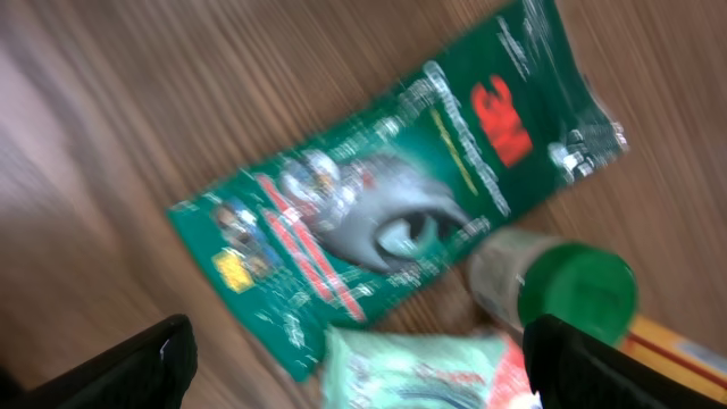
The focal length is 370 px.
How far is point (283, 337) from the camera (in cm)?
23.8
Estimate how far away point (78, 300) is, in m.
0.216
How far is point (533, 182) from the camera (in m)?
0.267
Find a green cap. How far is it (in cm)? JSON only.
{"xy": [579, 285], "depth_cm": 20.3}
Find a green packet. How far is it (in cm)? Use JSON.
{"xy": [336, 225], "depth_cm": 23.5}
